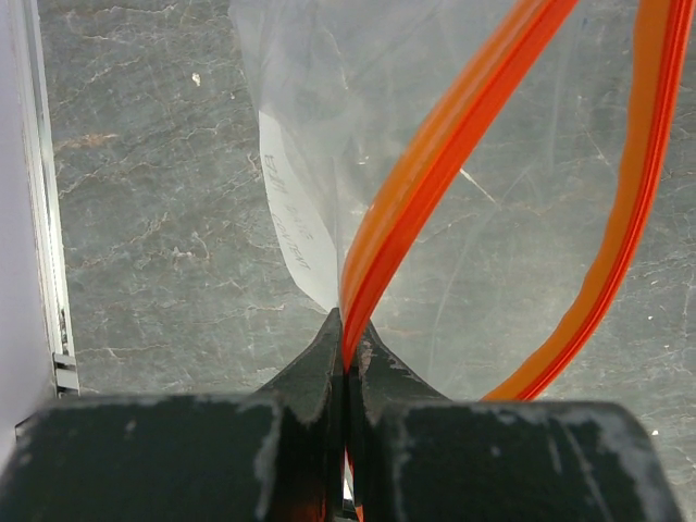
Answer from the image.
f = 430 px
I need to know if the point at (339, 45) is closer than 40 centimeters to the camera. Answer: yes
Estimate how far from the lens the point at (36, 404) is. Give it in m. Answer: 0.482 meters
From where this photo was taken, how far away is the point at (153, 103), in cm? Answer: 35.7 centimeters
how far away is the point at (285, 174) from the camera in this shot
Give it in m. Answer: 0.337 meters
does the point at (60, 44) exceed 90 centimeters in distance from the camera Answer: no
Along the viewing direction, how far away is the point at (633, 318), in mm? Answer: 316 millimeters
